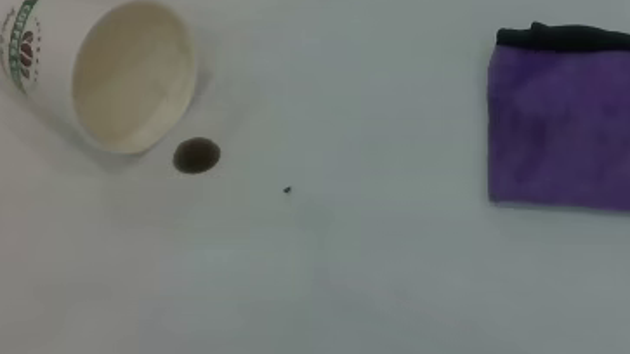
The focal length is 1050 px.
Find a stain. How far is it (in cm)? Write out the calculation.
Position in the image: (196, 155)
Edges: (174, 155), (219, 155)
Span in the image = 219 - 174 = 45 px
True span: about 2.6 cm
Depth = focal length * true span / span in the image = 1050 * 2.6 / 45 = 60.7 cm
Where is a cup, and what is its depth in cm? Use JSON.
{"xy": [108, 61], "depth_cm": 59.9}
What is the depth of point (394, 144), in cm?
59.8
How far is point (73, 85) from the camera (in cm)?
55.8
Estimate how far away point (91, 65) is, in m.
0.587
